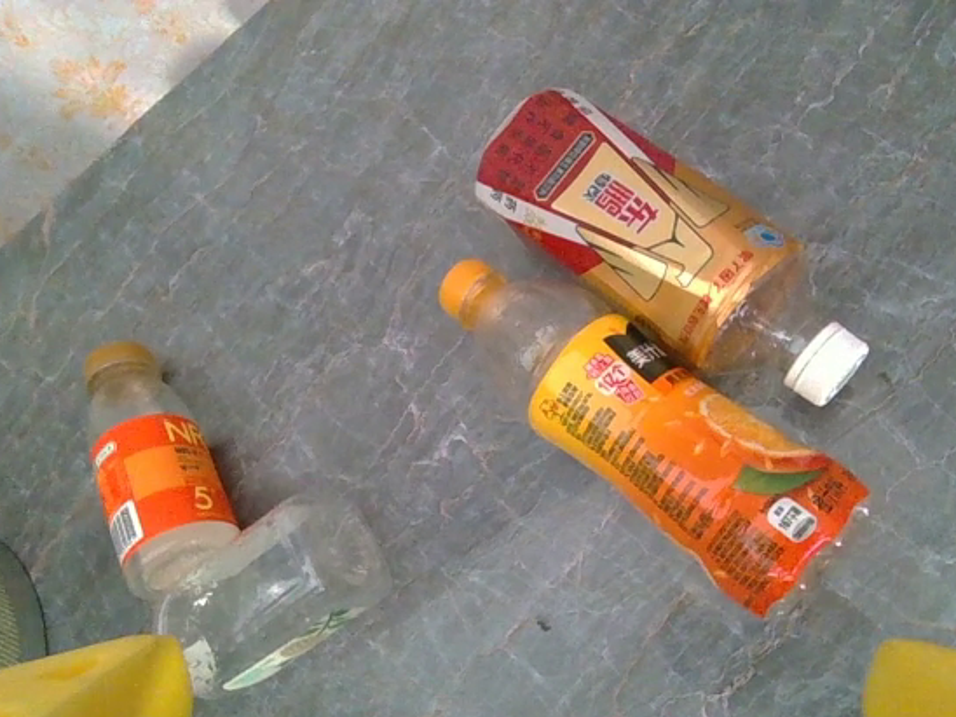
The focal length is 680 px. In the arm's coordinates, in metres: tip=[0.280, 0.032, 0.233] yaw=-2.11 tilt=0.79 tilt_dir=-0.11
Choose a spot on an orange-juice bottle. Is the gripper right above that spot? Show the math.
Orange-juice bottle: at (752, 501)
Going straight down, the gripper lands at: (725, 614)
Gap right in the picture: about 0.020 m
Gap up in the picture: about 0.041 m
Picture right, in the arm's axes = (cos(yaw), sin(yaw)) = (cos(-2.11), sin(-2.11)) = (-0.513, -0.858)
Picture up, in the arm's axes = (-sin(yaw), cos(yaw)) = (0.858, -0.513)
Move = gap right * picture right + gap up * picture up = 0.020 * (-0.513, -0.858) + 0.041 * (0.858, -0.513) = (0.025, -0.038) m
Goal = tip + move = (0.280, 0.032) + (0.025, -0.038) = (0.305, -0.006) m
Length of the move = sqrt(0.025^2 + (-0.038)^2) = 0.045 m
Lined up (within 0.02 m)? 0.045 >= 0.02, so no
